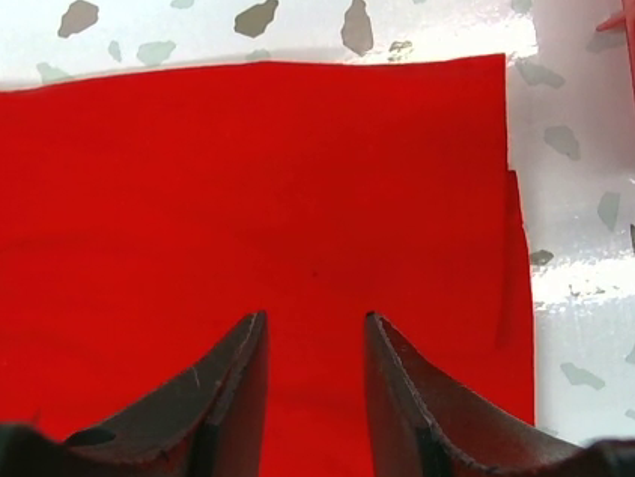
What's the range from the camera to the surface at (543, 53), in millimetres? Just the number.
214
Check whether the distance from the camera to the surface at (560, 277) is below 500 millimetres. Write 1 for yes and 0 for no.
1
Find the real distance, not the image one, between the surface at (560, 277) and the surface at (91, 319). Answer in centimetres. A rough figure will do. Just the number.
20
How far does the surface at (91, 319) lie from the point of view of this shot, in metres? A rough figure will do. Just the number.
0.27
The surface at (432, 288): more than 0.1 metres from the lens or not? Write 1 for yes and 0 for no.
1
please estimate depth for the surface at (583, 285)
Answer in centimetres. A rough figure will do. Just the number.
23
